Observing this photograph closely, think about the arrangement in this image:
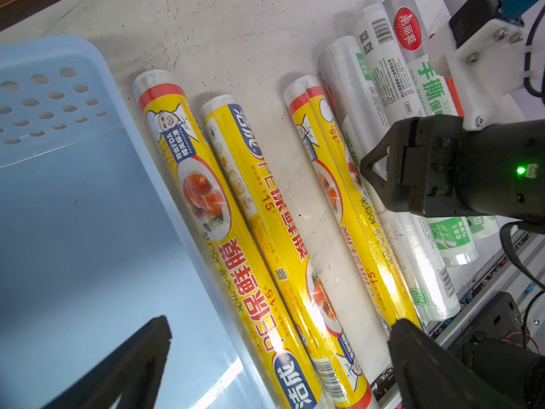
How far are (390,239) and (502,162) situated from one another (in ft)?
0.420

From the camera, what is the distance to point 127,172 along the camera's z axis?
0.215m

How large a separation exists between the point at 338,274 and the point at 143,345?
0.700 ft

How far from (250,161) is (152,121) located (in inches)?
3.36

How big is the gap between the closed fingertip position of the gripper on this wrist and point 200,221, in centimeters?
12.2

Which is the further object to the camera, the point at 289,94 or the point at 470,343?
the point at 470,343

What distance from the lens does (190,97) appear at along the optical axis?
0.785 ft

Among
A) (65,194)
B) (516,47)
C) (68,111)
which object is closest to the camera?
(516,47)

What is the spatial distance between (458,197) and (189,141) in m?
0.212

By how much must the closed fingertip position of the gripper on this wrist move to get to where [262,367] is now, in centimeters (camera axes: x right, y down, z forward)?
(-1.3, 8.0, 10.0)

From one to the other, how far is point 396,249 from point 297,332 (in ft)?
0.440

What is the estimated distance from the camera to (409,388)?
8.3 centimetres

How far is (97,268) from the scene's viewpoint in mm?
200

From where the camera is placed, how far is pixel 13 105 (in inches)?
6.01

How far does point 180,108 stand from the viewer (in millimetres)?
197

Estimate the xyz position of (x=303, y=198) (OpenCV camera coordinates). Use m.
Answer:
(0.035, -0.007, 0.255)

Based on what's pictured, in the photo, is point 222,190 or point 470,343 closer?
point 222,190

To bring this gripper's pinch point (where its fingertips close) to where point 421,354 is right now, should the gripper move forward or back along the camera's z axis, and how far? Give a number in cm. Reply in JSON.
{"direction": "back", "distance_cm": 1.8}

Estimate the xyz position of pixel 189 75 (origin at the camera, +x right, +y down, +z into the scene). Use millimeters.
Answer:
(-85, -125, 242)

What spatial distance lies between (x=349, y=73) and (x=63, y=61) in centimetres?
24.9

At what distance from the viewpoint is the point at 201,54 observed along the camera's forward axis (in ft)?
0.814

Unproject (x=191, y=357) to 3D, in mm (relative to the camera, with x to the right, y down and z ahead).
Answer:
(-71, 127, 209)

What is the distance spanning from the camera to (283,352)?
19.2 centimetres

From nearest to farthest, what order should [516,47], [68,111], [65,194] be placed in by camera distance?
[516,47] → [68,111] → [65,194]

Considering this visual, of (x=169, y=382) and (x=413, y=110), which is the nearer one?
(x=169, y=382)

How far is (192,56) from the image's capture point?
245 mm

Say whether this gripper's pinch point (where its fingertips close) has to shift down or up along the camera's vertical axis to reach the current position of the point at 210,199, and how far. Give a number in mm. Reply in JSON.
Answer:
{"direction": "up", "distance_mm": 53}
